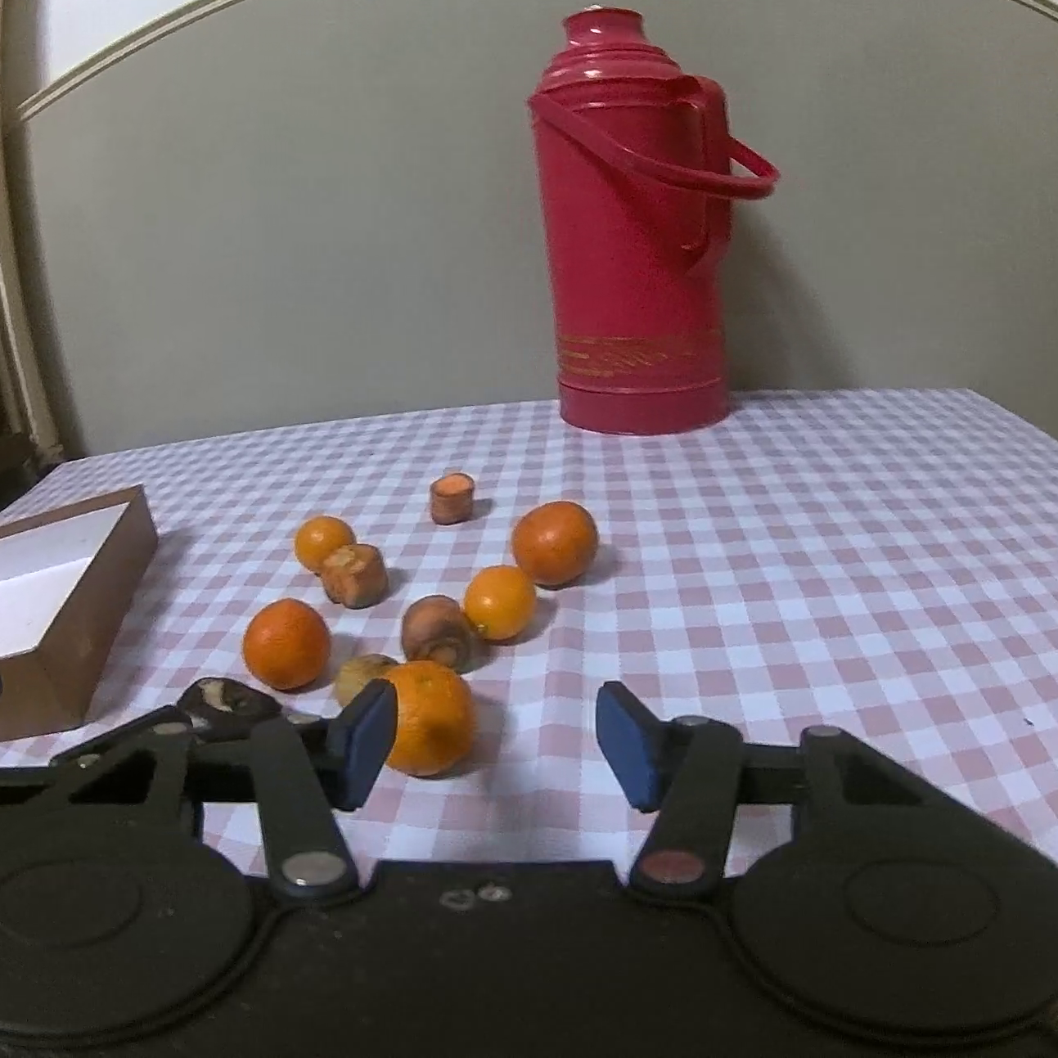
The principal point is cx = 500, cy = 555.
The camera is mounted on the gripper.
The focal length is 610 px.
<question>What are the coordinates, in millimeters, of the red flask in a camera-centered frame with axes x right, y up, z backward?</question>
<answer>(102, 238, -396)</answer>
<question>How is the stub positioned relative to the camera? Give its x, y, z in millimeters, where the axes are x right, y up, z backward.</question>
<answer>(-68, -12, -292)</answer>
